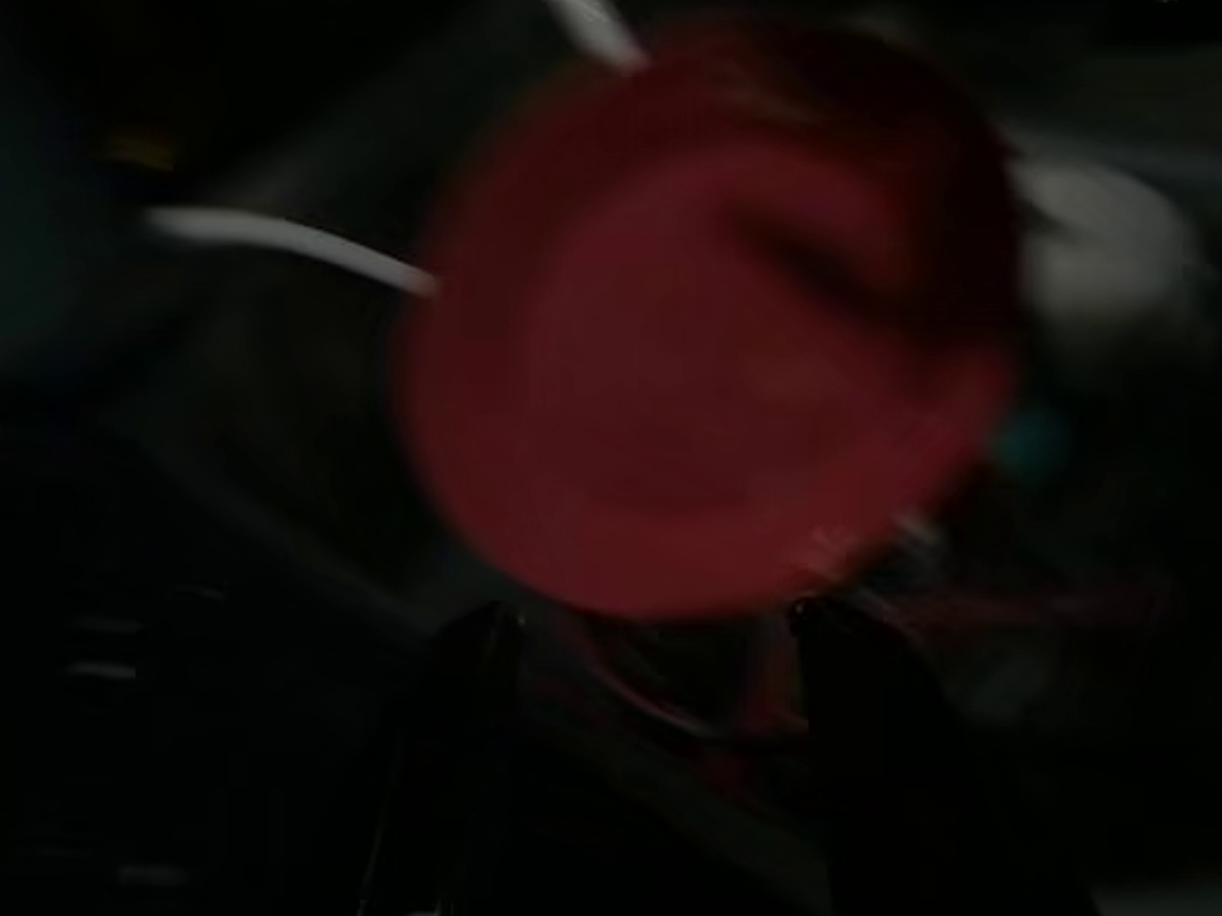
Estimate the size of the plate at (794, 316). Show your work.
Actual size: about 19.9 cm
Opposite edges: (404, 327), (1018, 311)
Apparent size = sqrt((1018 - 404)^2 + (327 - 311)^2) = 614 px
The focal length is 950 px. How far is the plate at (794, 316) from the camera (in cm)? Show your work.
Distance from the camera = focal length * actual size / apparent size = 950 * 19.9 / 614 = 30.8 cm
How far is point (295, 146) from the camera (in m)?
0.355
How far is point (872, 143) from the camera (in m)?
0.278
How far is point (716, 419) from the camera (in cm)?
33.2
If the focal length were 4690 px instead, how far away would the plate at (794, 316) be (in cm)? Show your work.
Distance from the camera = focal length * actual size / apparent size = 4690 * 19.9 / 614 = 152.0 cm
